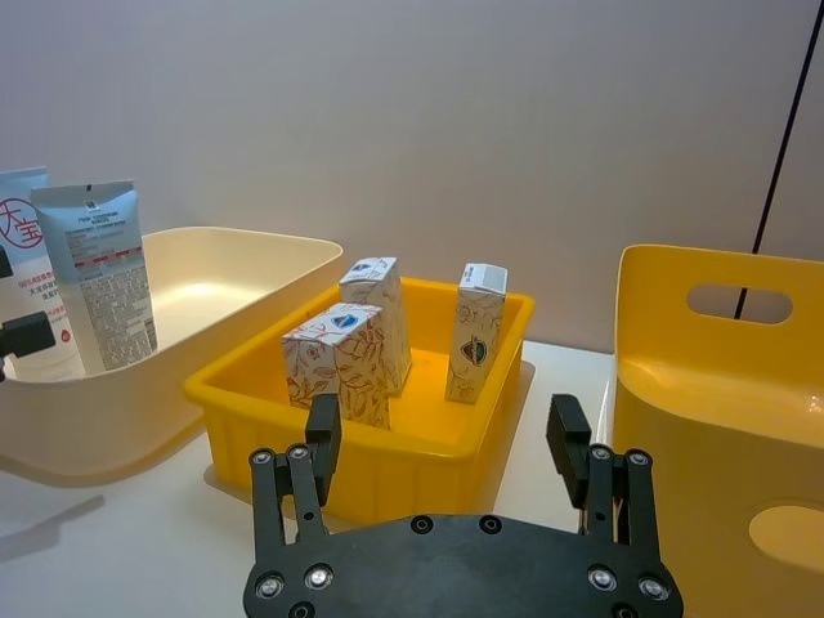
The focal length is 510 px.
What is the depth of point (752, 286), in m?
0.426
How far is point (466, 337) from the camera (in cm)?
38.7
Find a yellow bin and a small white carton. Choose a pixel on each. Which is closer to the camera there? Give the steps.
Yellow bin: at (719, 395), depth ≈ 43.7 cm
Small white carton: at (482, 289), depth ≈ 37.1 cm
Compare the depths: 37.1 < 43.7
Answer: small white carton
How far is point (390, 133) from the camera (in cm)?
51.1
